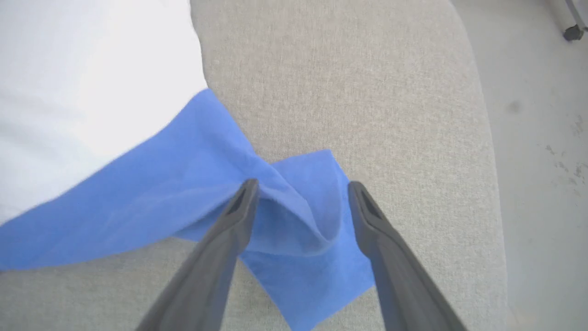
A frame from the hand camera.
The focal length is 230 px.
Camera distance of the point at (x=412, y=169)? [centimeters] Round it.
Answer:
Roughly 21 centimeters.
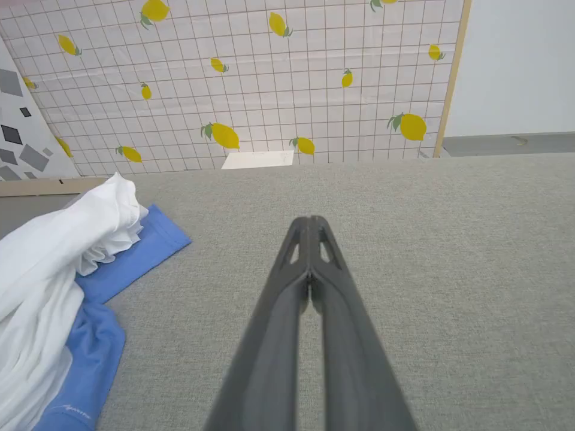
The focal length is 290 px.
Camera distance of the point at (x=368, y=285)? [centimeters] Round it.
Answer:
Roughly 24 centimeters.
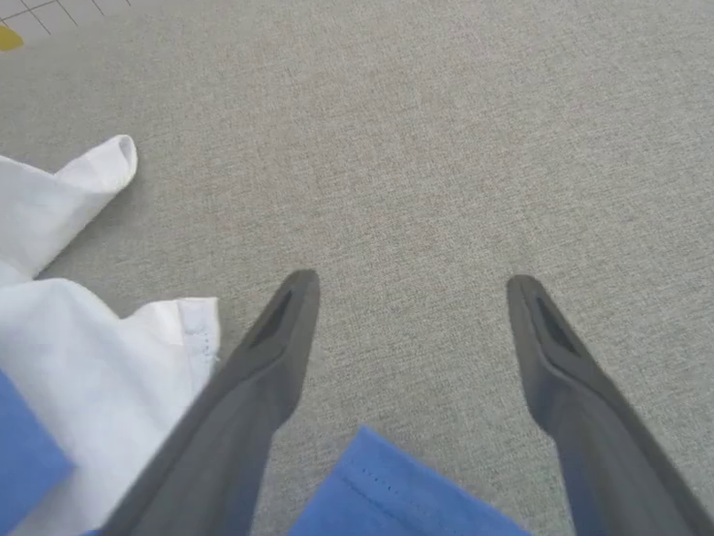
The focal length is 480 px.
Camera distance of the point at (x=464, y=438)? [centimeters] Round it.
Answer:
Roughly 16 centimeters.
